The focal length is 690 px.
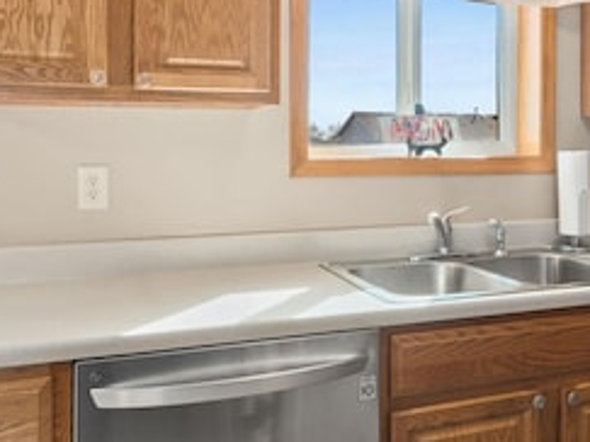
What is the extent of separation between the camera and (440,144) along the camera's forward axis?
7.77 ft

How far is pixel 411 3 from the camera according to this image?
2362mm

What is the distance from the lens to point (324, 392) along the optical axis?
1.51 meters

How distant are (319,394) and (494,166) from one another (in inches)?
48.3

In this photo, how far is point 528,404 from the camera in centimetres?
170

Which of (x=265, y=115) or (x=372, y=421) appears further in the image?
(x=265, y=115)

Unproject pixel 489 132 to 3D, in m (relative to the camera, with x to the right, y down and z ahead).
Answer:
(0.72, -0.33, 2.49)

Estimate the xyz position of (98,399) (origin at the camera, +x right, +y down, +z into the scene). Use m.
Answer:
(-0.36, 0.33, 1.36)

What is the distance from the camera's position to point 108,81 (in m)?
1.67

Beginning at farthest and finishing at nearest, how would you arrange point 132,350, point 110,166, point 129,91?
point 110,166, point 129,91, point 132,350

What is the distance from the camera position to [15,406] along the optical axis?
136 cm

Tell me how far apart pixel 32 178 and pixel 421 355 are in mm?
1146

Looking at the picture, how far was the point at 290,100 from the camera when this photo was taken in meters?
2.16

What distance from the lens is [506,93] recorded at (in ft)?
8.19

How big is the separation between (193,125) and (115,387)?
92 centimetres

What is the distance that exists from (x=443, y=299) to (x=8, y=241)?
117 cm

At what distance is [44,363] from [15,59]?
690 mm

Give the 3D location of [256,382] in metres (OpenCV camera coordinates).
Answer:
(-0.07, 0.32, 1.42)

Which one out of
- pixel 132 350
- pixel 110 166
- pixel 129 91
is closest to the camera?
pixel 132 350

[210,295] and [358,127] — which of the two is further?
[358,127]

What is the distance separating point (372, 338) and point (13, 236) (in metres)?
1.04

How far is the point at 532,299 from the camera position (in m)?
1.65

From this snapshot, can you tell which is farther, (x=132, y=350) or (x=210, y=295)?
(x=210, y=295)
